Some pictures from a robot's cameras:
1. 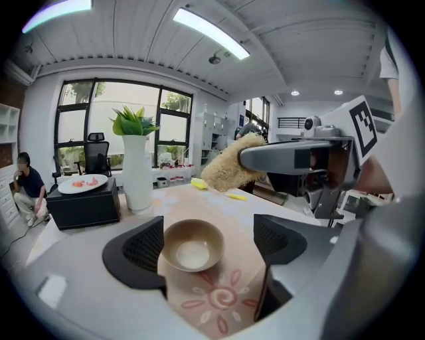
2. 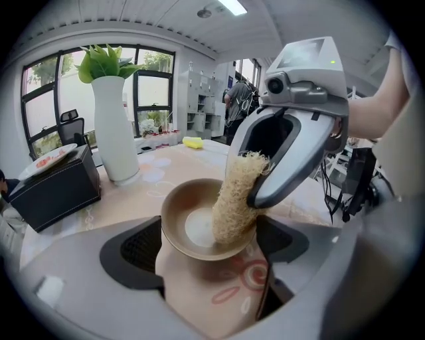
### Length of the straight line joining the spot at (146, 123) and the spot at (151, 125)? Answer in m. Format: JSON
{"answer_m": 0.1}

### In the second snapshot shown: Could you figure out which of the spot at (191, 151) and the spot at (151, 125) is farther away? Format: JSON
{"answer": "spot at (151, 125)"}

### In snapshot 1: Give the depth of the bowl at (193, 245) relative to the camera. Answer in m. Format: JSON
{"answer_m": 0.2}

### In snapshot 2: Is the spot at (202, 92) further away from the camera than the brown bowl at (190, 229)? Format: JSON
{"answer": true}

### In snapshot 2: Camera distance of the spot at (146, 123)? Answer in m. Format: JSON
{"answer_m": 2.0}

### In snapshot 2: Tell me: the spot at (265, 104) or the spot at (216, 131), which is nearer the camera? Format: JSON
{"answer": "spot at (265, 104)"}

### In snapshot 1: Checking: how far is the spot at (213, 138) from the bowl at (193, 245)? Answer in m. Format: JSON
{"answer_m": 2.7}

